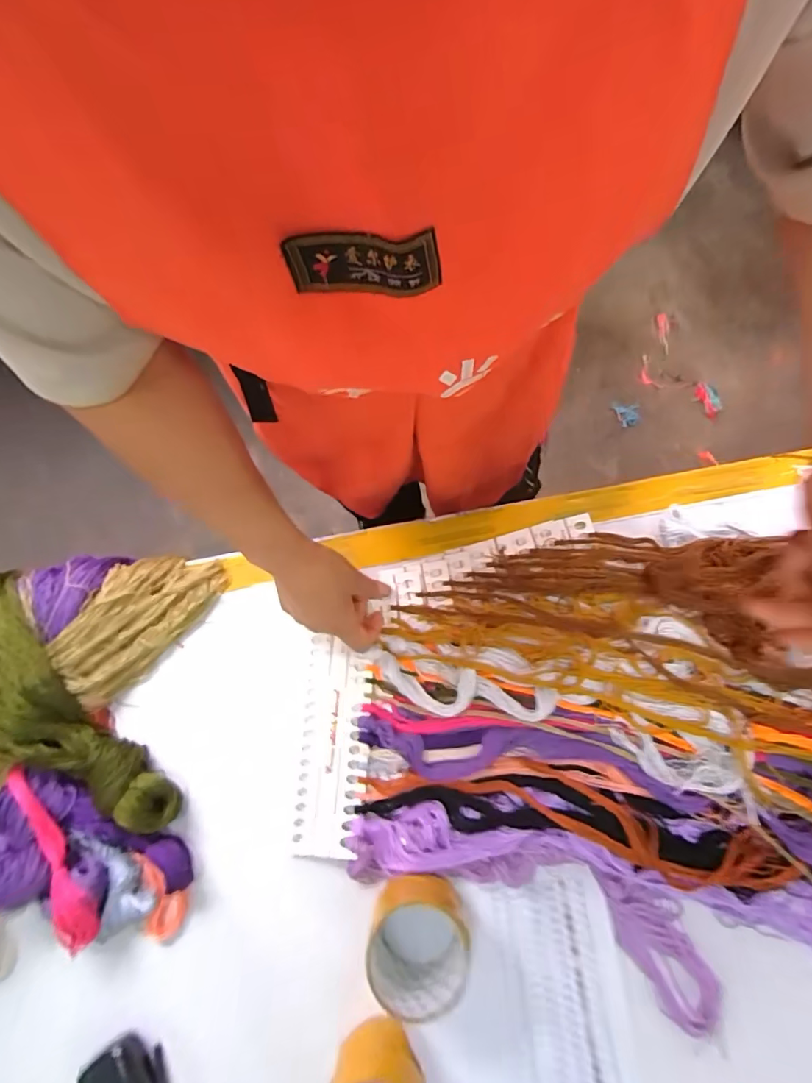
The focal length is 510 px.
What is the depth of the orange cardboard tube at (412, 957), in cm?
43.6
